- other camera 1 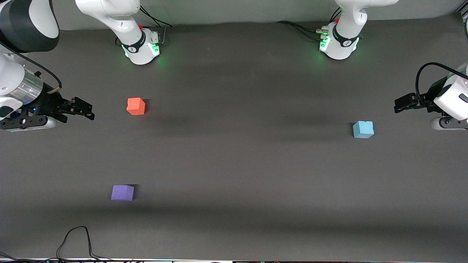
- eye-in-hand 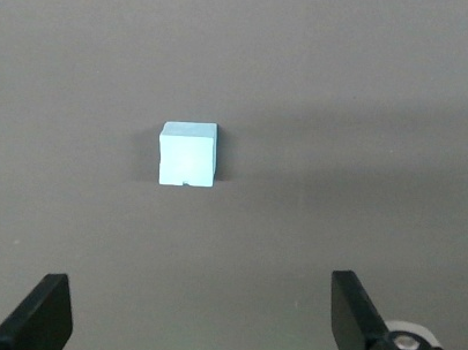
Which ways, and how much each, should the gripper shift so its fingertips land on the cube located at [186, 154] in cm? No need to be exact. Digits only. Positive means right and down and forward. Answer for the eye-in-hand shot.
-4, -1, +33
